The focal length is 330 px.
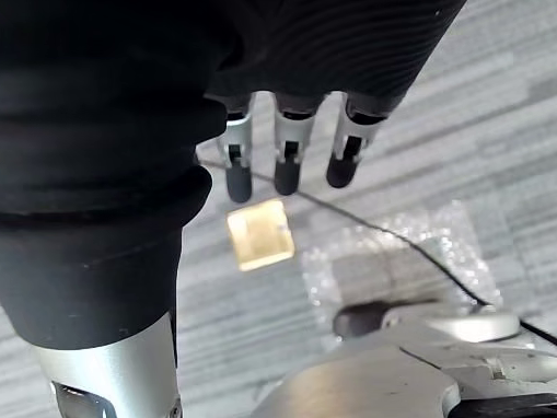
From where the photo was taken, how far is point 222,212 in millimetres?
605

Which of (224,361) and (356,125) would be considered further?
(224,361)

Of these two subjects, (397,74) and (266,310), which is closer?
(397,74)

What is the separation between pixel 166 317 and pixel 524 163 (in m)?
0.64

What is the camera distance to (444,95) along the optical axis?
0.58m

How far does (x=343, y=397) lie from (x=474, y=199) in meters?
0.54

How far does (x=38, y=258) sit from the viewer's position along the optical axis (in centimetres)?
5.2

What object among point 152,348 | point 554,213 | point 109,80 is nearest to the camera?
point 109,80

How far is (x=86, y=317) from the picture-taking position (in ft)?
0.20

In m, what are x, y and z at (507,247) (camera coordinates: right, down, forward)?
(0.374, 0.063, 0.519)

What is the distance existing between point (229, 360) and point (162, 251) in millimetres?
556

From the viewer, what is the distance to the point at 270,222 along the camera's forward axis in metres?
0.58

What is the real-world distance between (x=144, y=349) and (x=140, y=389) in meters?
0.01

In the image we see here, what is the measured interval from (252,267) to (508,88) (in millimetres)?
530

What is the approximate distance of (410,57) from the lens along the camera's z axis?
69 millimetres

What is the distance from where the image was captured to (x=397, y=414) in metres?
0.10

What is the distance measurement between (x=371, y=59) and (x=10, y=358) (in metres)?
0.88

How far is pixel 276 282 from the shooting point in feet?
1.83

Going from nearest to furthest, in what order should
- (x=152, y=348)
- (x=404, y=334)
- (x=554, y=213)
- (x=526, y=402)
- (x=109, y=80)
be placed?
(x=109, y=80) → (x=152, y=348) → (x=526, y=402) → (x=404, y=334) → (x=554, y=213)

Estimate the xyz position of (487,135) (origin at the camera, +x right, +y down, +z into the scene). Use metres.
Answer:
(0.351, -0.124, 0.551)

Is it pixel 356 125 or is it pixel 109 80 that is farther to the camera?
pixel 356 125

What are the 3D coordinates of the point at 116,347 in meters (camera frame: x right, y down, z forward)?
(-0.033, 0.028, 0.067)

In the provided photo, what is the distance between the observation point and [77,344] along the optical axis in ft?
0.21
